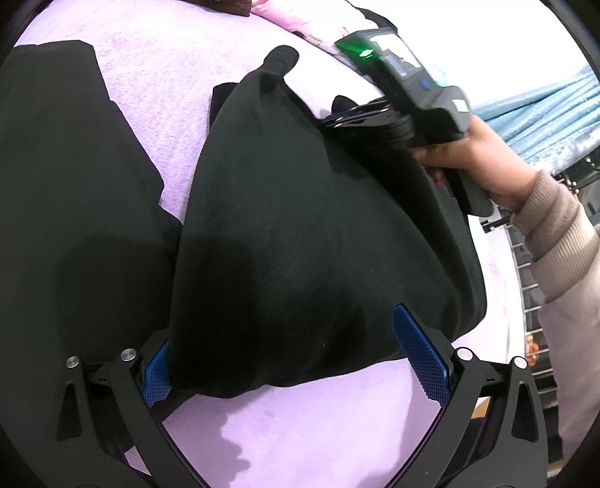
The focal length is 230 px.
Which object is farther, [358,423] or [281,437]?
[358,423]

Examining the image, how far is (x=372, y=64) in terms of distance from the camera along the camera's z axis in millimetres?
113

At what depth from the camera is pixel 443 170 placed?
0.166 meters

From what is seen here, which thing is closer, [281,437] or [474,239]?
[281,437]

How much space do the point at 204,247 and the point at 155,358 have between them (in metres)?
0.055

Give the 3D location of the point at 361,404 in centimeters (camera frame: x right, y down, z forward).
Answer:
(6.5, 16.2, 18.7)

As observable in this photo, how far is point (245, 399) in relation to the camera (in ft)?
0.449

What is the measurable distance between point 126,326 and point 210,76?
30.4 cm

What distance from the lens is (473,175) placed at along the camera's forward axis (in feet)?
0.463

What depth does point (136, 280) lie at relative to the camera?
0.309ft

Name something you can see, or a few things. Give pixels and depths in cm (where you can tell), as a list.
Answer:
- blue curtain (543, 108)
- metal rack (525, 270)
- large black garment (300, 232)
- lilac bed cover (157, 74): 18.6 cm

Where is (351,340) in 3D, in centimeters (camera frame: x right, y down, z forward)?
(3.7, 6.6, 14.6)

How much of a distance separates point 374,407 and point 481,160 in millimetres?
255

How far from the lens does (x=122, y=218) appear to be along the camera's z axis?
9.4 cm

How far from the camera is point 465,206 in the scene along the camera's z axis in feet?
0.556

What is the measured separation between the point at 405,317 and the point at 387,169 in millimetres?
183

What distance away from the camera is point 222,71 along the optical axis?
25.1 cm

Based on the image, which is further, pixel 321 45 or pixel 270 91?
pixel 321 45
